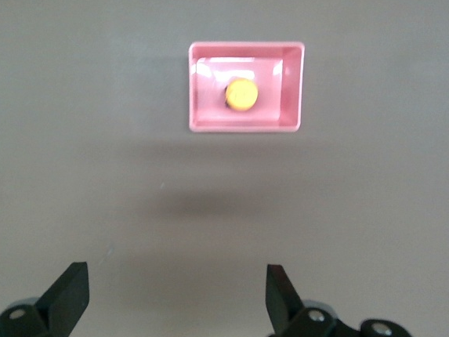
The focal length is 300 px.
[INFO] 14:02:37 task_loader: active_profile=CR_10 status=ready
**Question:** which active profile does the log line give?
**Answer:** CR_10

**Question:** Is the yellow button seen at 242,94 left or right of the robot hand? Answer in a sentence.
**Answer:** The lateral correction needed for the yellow button seen at 242,94 is to the right.

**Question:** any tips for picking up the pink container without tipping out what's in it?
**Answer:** Grip it gently by the rim or side wall and keep it level as you lift.

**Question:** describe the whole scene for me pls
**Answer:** A pink rectangular tray sits on a plain grey surface with a round yellow object inside it. Two black gripper fingers reach in from the bottom left and bottom right corners. The rest of the surface is empty apart from soft shadows and reflections.

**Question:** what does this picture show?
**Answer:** It's a view past a robot gripper's black fingers of a pink tray holding a round yellow item on a grey surface.

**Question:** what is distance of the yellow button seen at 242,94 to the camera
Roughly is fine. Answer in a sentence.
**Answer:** In this image, the depth of the yellow button seen at 242,94 is roughly 0.37 meters.

